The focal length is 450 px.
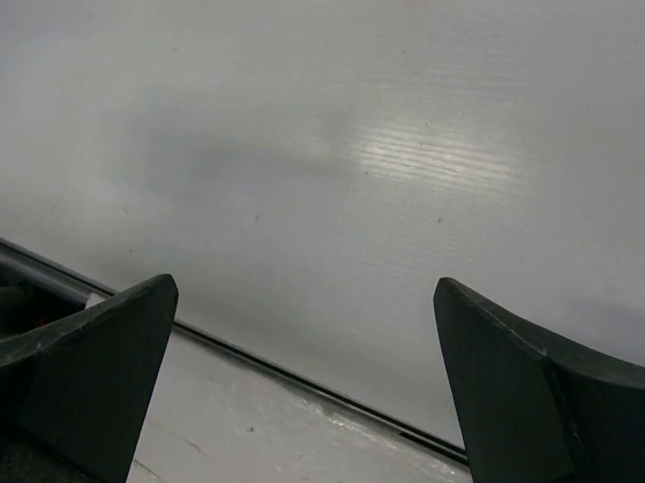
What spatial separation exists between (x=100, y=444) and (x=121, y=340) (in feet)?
0.077

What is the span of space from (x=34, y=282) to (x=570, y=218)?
1.810ft

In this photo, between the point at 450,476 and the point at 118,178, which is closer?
the point at 450,476

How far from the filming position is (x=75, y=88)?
483 mm

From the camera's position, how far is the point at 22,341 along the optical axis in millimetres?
91

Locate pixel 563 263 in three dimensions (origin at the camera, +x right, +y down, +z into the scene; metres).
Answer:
(0.135, 0.012, 0.253)

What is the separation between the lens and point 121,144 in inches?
17.54

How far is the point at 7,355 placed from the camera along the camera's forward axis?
0.082m

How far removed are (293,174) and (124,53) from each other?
241 millimetres

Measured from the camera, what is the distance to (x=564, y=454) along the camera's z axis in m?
0.070

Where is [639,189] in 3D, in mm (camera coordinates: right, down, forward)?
(165, -27, 233)

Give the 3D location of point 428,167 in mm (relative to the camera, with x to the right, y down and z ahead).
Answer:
(68, -47, 289)

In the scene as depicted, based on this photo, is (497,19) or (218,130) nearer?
(497,19)

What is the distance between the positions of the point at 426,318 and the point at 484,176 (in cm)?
9.7

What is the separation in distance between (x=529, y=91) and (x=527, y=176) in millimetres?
49

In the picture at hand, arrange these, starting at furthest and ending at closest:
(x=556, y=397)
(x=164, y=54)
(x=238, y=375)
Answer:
1. (x=164, y=54)
2. (x=238, y=375)
3. (x=556, y=397)

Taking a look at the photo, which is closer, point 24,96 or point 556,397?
point 556,397

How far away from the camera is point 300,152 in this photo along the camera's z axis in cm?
33.8

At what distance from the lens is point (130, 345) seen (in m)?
0.117

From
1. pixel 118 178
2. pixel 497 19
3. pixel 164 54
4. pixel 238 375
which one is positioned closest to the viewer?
pixel 497 19

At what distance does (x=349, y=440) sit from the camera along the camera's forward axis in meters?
0.323

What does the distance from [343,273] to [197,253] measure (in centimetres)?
14.5

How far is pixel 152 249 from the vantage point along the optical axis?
1.405 feet
